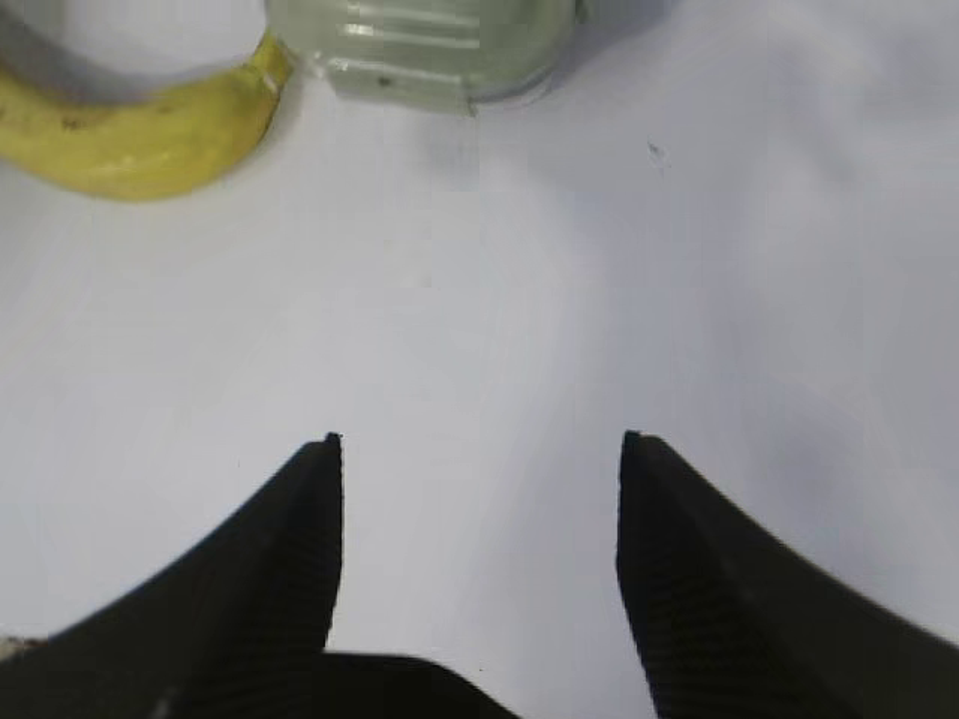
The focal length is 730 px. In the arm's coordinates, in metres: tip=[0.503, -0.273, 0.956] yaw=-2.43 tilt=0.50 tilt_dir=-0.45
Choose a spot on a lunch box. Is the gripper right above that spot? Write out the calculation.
Lunch box: at (421, 45)
Going straight down, the gripper lands at: (555, 412)
Offset right in the picture ≈ -0.036 m
Offset up in the picture ≈ 0.116 m
Picture right, in the arm's axes = (cos(yaw), sin(yaw)) = (cos(-2.43), sin(-2.43)) = (-0.757, -0.653)
Picture up, in the arm's axes = (-sin(yaw), cos(yaw)) = (0.653, -0.757)
Move = offset right × picture right + offset up × picture up = -0.036 × (-0.757, -0.653) + 0.116 × (0.653, -0.757) = (0.103, -0.064) m
Goal = tip + move = (0.503, -0.273) + (0.103, -0.064) = (0.606, -0.337) m
Length of the move = √(0.103² + (-0.064)²) = 0.121 m
Lined up (within 0.02 m)? 0.121 ≥ 0.02, so no
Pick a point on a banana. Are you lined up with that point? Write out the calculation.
Banana: at (143, 135)
Going straight down, the gripper lands at: (555, 412)
Offset right in the picture ≈ -0.145 m
Offset up in the picture ≈ 0.100 m
Picture right, in the arm's axes = (cos(yaw), sin(yaw)) = (cos(-2.43), sin(-2.43)) = (-0.757, -0.653)
Picture up, in the arm's axes = (-sin(yaw), cos(yaw)) = (0.653, -0.757)
Move = offset right × picture right + offset up × picture up = -0.145 × (-0.757, -0.653) + 0.100 × (0.653, -0.757) = (0.175, 0.019) m
Goal = tip + move = (0.503, -0.273) + (0.175, 0.019) = (0.678, -0.254) m
Length of the move = √(0.175² + 0.019²) = 0.176 m
Lined up (within 0.02 m)? 0.176 ≥ 0.02, so no
